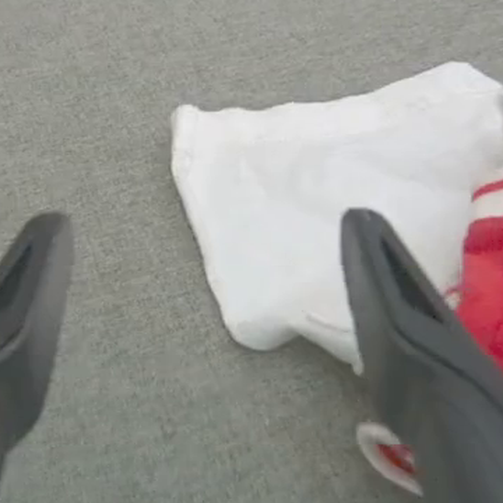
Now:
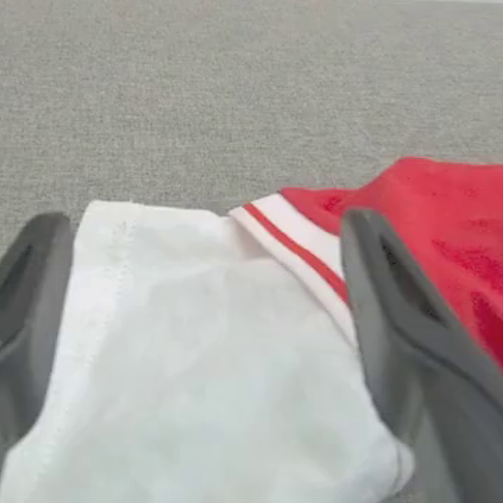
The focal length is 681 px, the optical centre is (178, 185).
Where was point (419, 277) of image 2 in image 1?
on the gripper
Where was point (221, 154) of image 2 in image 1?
hidden
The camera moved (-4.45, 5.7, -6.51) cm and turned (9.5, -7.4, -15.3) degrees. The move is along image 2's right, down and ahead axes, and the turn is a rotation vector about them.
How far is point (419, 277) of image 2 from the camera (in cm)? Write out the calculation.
Match in image 1: it moves with the camera, so can't triangulate
Depth: about 8.9 cm
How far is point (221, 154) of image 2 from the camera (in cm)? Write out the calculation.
Match in image 1: hidden, so can't triangulate
Depth: about 26.8 cm
